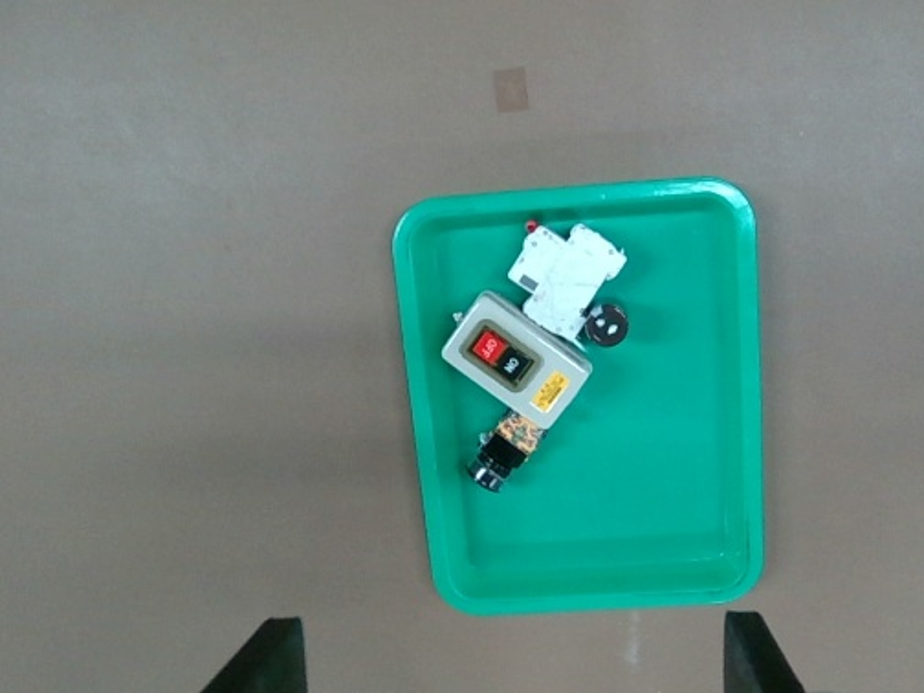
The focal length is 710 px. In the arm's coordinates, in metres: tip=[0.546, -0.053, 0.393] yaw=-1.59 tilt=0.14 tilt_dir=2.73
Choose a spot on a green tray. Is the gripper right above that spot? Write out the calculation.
Green tray: at (633, 512)
Spot straight below the gripper: (575, 337)
Error right in the picture ≈ 0.043 m
Error up in the picture ≈ -0.152 m
Picture right, in the arm's axes = (cos(yaw), sin(yaw)) = (cos(-1.59), sin(-1.59)) = (-0.019, -1.000)
Picture up, in the arm's axes = (-sin(yaw), cos(yaw)) = (1.000, -0.019)
Move = error right * picture right + error up * picture up = 0.043 * (-0.019, -1.000) + (-0.152) * (1.000, -0.019) = (-0.153, -0.040) m
New position = tip + move = (0.546, -0.053) + (-0.153, -0.040) = (0.393, -0.093) m
Distance to move = sqrt((-0.153)^2 + (-0.040)^2) = 0.158 m
Lined up (within 0.02 m)? 0.158 >= 0.02, so no
